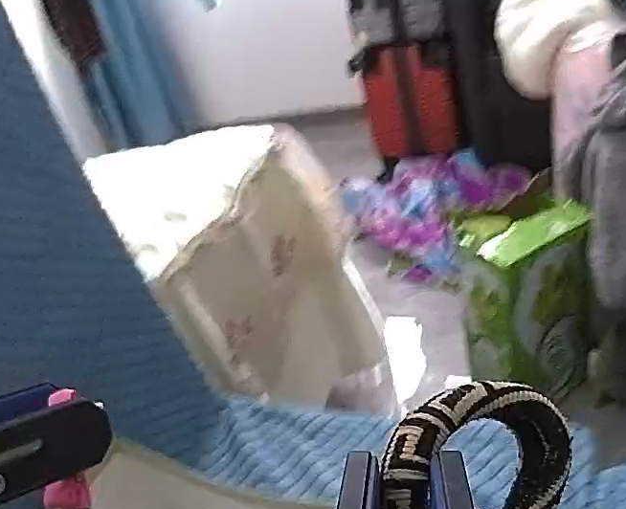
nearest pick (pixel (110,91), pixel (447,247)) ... pixel (447,247)
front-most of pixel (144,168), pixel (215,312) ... pixel (215,312)
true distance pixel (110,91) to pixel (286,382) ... 2.03 m
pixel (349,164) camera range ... 2.08 m
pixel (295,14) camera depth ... 2.22 m
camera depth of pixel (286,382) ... 0.79 m
